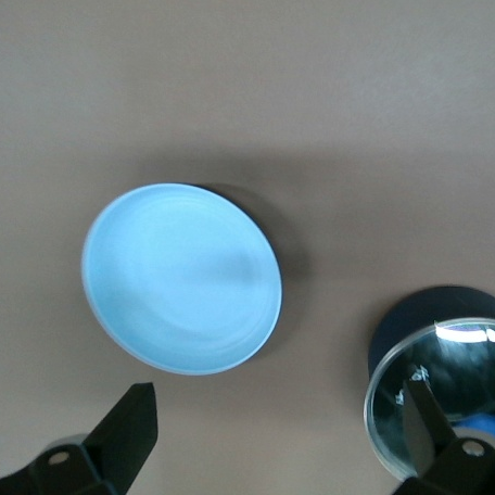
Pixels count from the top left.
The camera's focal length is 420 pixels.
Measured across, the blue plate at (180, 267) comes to 19.6 centimeters.
